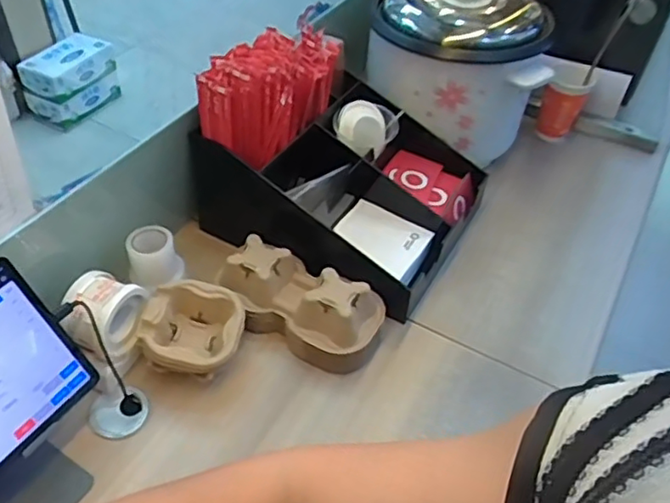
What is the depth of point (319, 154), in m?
0.799
